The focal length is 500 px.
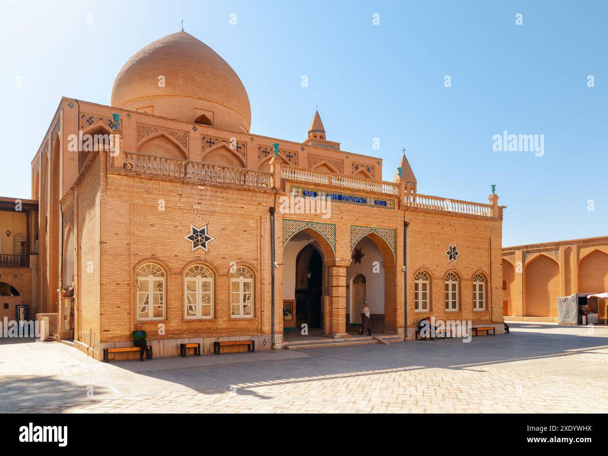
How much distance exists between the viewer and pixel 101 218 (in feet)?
43.1

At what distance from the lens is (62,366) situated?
12092mm

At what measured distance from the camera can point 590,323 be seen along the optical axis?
28.3 meters

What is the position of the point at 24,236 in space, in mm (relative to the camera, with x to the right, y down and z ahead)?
(-15364, 486, 27491)

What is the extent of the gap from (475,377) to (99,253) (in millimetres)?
9627

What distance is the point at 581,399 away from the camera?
8176 mm

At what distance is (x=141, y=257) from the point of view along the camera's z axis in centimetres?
1367

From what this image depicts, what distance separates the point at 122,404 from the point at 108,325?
554cm

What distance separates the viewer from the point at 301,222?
16750 mm

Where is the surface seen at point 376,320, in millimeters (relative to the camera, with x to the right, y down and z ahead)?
(2850, 3627, 19618)

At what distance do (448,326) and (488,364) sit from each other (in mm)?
7602

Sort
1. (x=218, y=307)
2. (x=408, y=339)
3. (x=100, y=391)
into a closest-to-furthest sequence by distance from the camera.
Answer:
1. (x=100, y=391)
2. (x=218, y=307)
3. (x=408, y=339)

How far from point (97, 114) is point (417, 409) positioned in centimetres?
1822

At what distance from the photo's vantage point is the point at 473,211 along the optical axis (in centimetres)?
2154

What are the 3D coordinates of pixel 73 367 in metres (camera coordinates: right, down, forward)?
(-5.52, 3.33, 11.97)

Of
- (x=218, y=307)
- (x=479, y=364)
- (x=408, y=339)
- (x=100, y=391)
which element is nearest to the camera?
(x=100, y=391)

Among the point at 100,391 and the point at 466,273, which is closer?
the point at 100,391

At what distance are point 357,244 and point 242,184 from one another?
7046 millimetres

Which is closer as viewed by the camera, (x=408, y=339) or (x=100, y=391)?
(x=100, y=391)

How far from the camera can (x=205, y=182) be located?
14.7 meters

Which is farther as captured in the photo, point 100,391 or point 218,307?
point 218,307

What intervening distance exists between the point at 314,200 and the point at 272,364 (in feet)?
20.9

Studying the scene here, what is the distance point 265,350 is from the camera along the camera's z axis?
15.4m
